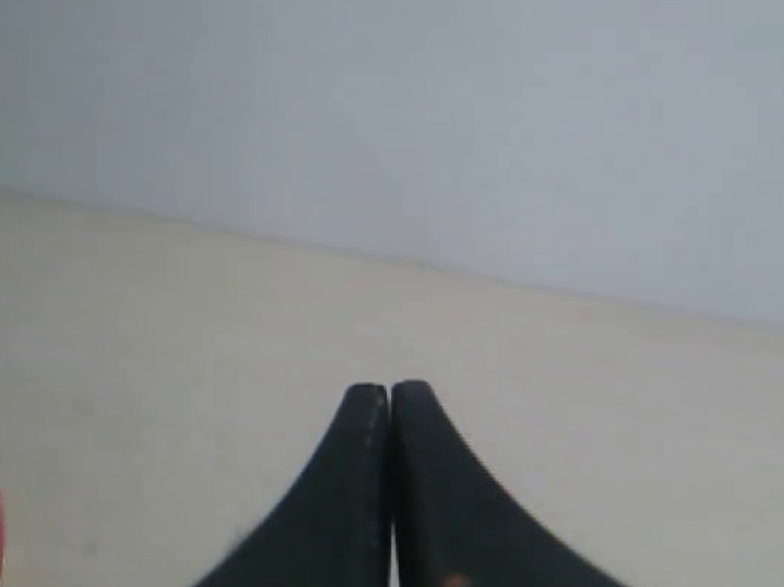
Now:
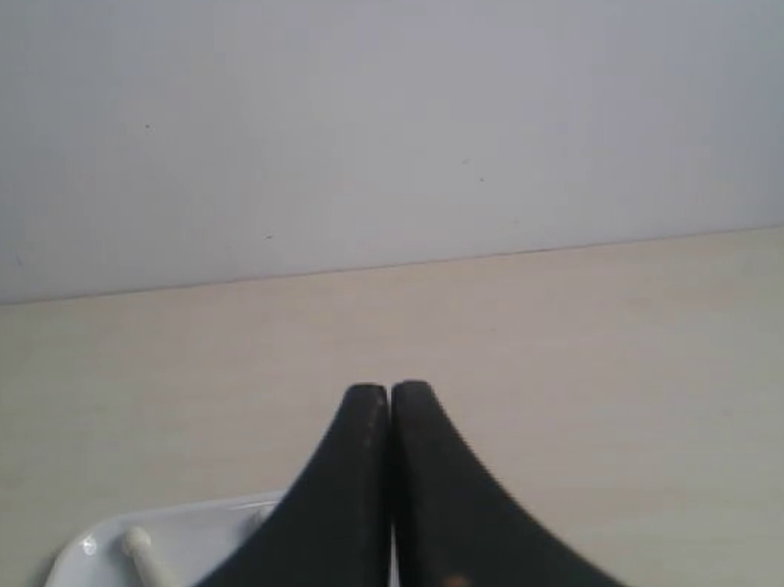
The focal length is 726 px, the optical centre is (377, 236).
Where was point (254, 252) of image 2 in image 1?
[448, 246]
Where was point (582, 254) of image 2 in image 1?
[781, 333]
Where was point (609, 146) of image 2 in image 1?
out of view
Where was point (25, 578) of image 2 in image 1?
[227, 531]
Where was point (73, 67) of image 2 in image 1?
[329, 50]
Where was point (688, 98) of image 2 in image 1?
out of view
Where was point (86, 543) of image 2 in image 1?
hidden
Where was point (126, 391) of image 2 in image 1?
[318, 362]
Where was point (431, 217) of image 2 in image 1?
[631, 258]
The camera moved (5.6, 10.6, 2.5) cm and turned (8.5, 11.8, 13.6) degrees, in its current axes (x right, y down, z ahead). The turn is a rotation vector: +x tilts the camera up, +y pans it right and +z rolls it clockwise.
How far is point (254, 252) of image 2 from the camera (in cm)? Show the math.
In image 1: (448, 246)
Lens distortion: small
Without the rotation = (448, 246) rotated by (-8.5, -11.8, -13.6) degrees = (312, 355)
Disparity in y = 355 - 252 = 103 px
Pixels from centre = 355 - 236 = 119 px
Depth = (focal length · move down - pixels from centre · move ahead) / disparity = (726 · 10.6 - 119 · 2.5) / 103 = (7695.6 - 297.5) / 103 = 7398.1 / 103 = 71.8 cm
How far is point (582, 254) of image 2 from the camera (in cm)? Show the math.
In image 1: (781, 333)
Lens distortion: small
Without the rotation = (781, 333) rotated by (-8.5, -11.8, -13.6) degrees = (633, 356)
Disparity in y = 356 - 254 = 102 px
Pixels from centre = 356 - 236 = 120 px
Depth = (focal length · move down - pixels from centre · move ahead) / disparity = (726 · 10.6 - 120 · 2.5) / 102 = (7695.6 - 300) / 102 = 7395.6 / 102 = 72.5 cm
